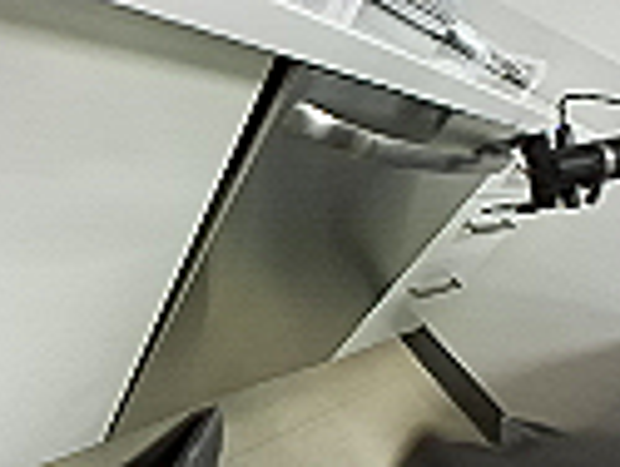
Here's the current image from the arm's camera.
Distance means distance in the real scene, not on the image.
- dist the spot at 478,315 to the spot at 567,196?
- ~0.79 m
- dist the spot at 488,270 to the spot at 558,270?
- ~0.19 m
- dist the spot at 339,380 to the spot at 141,245?
- ~0.97 m
- How much farther from the camera is the spot at 141,245 than the spot at 42,27?
- ~0.20 m
- Is the spot at 567,196 farther from the camera than the spot at 558,270, or is it the other way around?
- The spot at 558,270
- i need the depth for the spot at 339,380
- ~1.33 m
